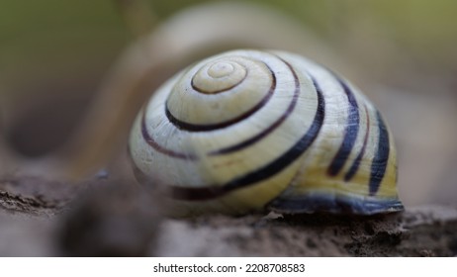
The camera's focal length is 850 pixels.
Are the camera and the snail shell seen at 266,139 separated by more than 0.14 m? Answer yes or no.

no

